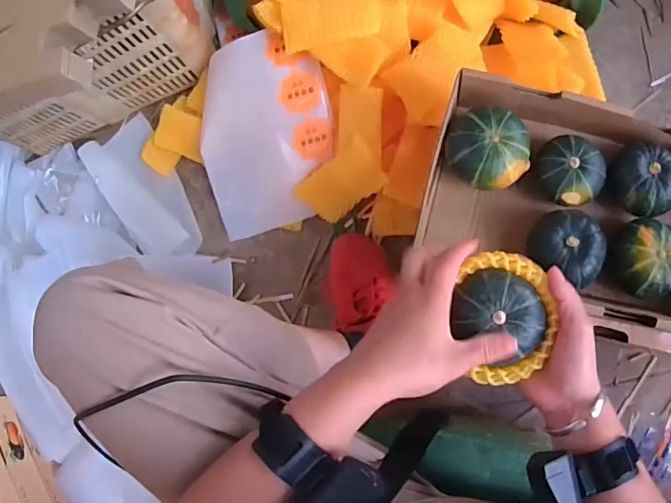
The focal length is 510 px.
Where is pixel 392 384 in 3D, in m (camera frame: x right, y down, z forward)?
(0.037, 0.091, 0.337)

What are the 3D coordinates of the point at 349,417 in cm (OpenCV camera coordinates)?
(0.7, 11.3, 33.5)

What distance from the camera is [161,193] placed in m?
0.747

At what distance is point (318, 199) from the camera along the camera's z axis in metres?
0.686

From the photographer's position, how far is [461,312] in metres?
0.375

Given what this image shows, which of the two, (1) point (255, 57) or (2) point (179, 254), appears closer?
(1) point (255, 57)

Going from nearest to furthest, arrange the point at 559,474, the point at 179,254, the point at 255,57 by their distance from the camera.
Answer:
1. the point at 559,474
2. the point at 255,57
3. the point at 179,254

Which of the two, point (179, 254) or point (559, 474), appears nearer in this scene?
point (559, 474)

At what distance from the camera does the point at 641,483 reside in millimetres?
311

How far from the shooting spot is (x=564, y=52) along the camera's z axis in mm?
542

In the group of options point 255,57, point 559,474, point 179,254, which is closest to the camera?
point 559,474

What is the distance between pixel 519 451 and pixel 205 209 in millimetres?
544

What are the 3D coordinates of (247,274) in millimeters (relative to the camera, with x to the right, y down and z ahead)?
(-129, 32, 726)

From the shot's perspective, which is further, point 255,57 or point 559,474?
point 255,57

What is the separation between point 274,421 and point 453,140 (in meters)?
0.325

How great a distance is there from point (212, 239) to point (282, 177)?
0.144 meters

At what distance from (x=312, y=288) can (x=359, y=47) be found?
1.067 feet

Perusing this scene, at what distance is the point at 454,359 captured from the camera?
13.53 inches

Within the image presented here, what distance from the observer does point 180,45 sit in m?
0.646

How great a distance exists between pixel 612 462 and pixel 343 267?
425 mm

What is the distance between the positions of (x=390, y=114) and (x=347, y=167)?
0.088 meters

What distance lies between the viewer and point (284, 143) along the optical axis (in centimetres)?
66.9

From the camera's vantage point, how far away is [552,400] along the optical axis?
35.7cm
